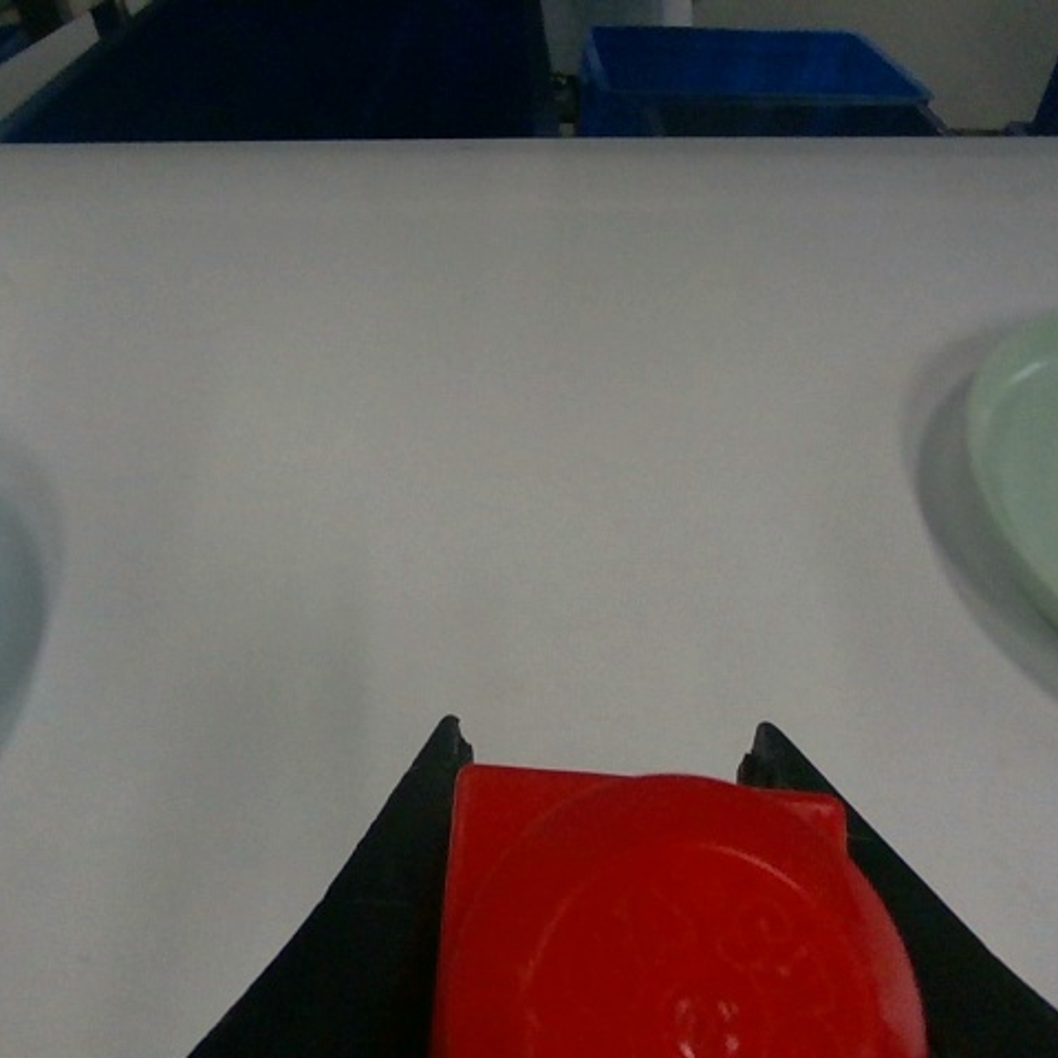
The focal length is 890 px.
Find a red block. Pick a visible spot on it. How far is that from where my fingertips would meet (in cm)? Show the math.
Where the fingertips would meet: at (606, 745), depth ~ 10.1 cm
Red block: at (662, 913), depth ~ 5.7 cm
Forward = object depth - fingertip depth = 5.7 - 10.1 = -4.4 cm
Right of the fingertips ~ 0.0 cm
Down from the fingertips ~ 0.1 cm
Straight-line distance = sqrt(forward**2 + right**2 + down**2) = sqrt((-4.4)**2 + 0.0**2 + 0.1**2) = 4.4 cm
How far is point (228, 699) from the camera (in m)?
0.249
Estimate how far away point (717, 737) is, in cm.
24.8
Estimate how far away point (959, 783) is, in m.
0.241
